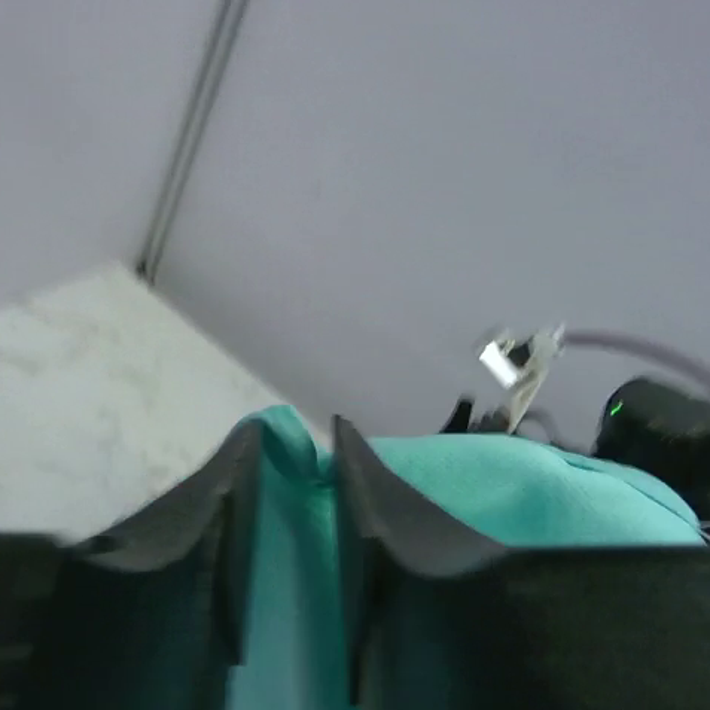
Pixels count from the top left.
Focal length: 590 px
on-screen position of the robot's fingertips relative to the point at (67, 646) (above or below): Above.
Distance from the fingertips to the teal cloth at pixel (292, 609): 43 mm.
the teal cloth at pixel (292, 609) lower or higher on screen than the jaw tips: Lower.
